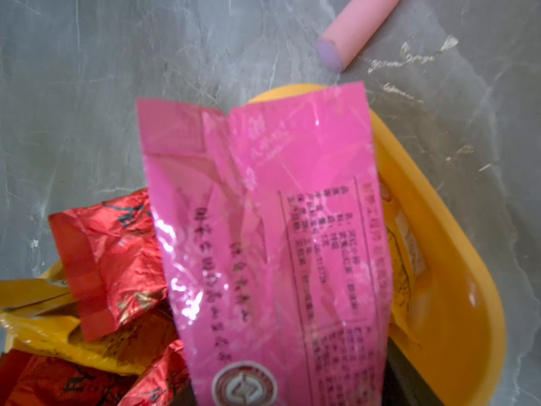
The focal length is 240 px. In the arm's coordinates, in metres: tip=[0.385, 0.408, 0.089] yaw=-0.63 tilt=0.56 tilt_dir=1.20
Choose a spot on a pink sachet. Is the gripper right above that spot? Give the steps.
Pink sachet: pixel (262, 178)
Going straight down, the gripper lands at: (320, 297)
Error right in the image ~ -0.003 m
Error up in the image ~ 0.055 m
Image right, in the arm's axes = (cos(yaw), sin(yaw)) = (cos(-0.63), sin(-0.63)) = (0.808, -0.589)
Image up, in the arm's axes = (-sin(yaw), cos(yaw)) = (0.589, 0.808)
Move = error right * image right + error up * image up = -0.003 * (0.808, -0.589) + 0.055 * (0.589, 0.808) = (0.030, 0.046) m
New position = tip + move = (0.385, 0.408) + (0.030, 0.046) = (0.415, 0.454) m
Distance to move = sqrt(0.030**2 + 0.046**2) = 0.055 m
Lined up (within 0.02 m)? 0.055 >= 0.02, so no
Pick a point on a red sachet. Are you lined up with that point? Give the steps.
Red sachet: pixel (104, 237)
Going straight down, the gripper lands at: (320, 297)
Error right in the image ~ -0.085 m
Error up in the image ~ 0.041 m
Image right, in the arm's axes = (cos(yaw), sin(yaw)) = (cos(-0.63), sin(-0.63)) = (0.808, -0.589)
Image up, in the arm's axes = (-sin(yaw), cos(yaw)) = (0.589, 0.808)
Move = error right * image right + error up * image up = -0.085 * (0.808, -0.589) + 0.041 * (0.589, 0.808) = (-0.045, 0.083) m
New position = tip + move = (0.385, 0.408) + (-0.045, 0.083) = (0.340, 0.491) m
Distance to move = sqrt((-0.045)**2 + 0.083**2) = 0.094 m
Lined up (within 0.02 m)? 0.094 >= 0.02, so no
